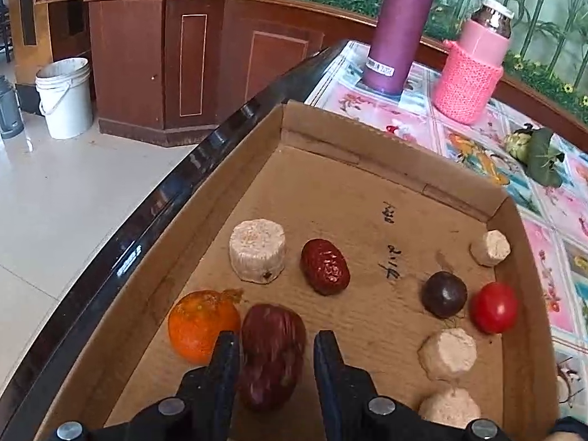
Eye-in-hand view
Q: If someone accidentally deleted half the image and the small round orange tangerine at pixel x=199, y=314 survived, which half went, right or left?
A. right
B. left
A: A.
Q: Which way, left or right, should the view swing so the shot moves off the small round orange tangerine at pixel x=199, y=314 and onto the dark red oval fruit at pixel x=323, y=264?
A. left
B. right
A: B.
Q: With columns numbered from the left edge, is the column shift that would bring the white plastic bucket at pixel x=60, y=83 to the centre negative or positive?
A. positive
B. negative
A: A.
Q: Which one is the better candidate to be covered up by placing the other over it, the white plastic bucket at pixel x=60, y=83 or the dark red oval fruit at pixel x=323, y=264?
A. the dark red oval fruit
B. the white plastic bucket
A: A.
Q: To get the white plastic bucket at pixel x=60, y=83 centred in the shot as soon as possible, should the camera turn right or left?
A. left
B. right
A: A.
